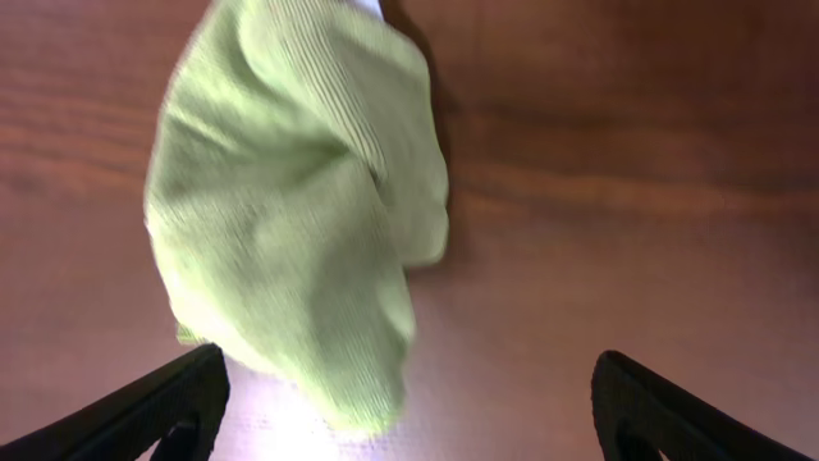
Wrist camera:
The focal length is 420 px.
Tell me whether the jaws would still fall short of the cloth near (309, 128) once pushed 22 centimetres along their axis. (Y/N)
N

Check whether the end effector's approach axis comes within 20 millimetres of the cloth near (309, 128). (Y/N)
N

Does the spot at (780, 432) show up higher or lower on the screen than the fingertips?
lower

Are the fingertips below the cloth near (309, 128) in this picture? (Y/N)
Y

